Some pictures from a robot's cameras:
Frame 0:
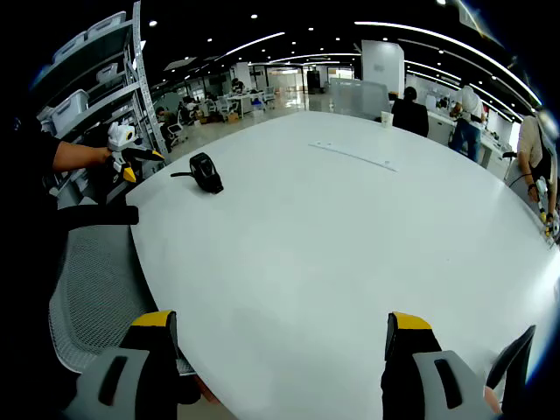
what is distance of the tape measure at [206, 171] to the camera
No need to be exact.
Roughly 382 millimeters.
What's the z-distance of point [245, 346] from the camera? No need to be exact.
Roughly 175 millimeters.
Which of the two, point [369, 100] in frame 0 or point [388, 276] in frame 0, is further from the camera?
Point [369, 100] in frame 0.
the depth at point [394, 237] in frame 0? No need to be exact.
Roughly 261 millimeters.
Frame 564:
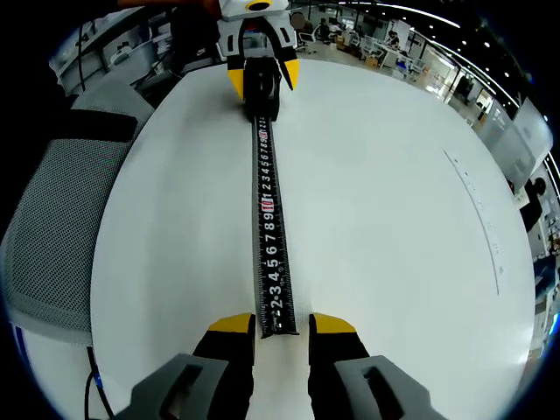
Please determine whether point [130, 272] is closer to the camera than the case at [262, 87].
Yes.
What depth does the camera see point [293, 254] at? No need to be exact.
Roughly 150 millimeters.
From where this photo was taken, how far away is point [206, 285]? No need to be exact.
Roughly 136 millimeters.
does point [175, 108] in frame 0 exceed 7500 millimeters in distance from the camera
No.
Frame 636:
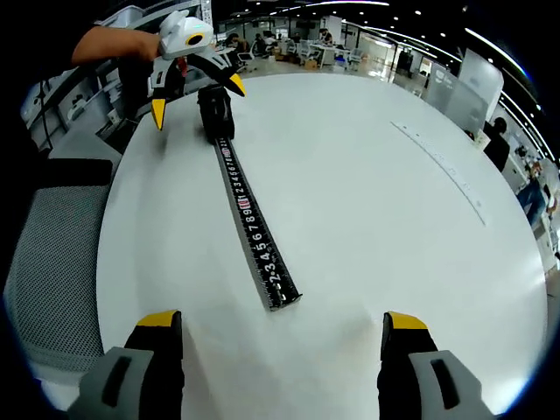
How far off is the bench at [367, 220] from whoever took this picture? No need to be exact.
Roughly 178 millimeters.
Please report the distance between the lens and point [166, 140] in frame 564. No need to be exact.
Roughly 213 millimeters.
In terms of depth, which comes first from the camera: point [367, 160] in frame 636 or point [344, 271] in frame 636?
Point [344, 271] in frame 636.
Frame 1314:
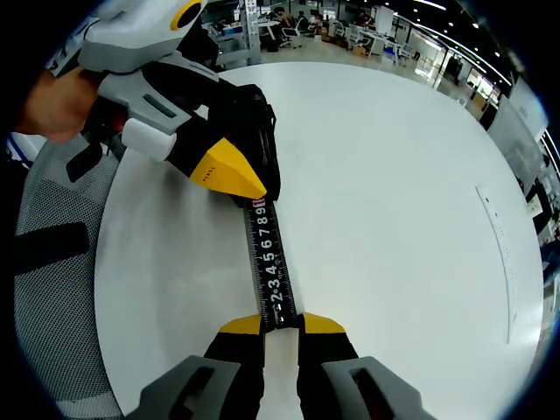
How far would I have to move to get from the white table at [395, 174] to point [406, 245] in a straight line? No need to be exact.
Roughly 83 millimeters.
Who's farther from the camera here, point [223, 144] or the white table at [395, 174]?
The white table at [395, 174].
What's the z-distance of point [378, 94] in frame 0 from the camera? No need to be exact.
Roughly 966 millimeters.
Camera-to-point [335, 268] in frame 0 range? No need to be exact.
Roughly 239 millimeters.
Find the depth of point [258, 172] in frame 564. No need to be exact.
Roughly 174 millimeters.
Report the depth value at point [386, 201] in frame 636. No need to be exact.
Roughly 191 millimeters.
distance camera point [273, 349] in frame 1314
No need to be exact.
Roughly 116 millimeters.
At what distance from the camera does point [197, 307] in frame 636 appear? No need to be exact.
Roughly 134 millimeters.
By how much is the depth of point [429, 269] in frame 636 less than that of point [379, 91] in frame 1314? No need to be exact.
116 millimeters.
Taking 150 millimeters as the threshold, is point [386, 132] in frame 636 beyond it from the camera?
Yes.
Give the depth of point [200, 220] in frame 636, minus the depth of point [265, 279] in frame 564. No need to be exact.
50 millimeters.
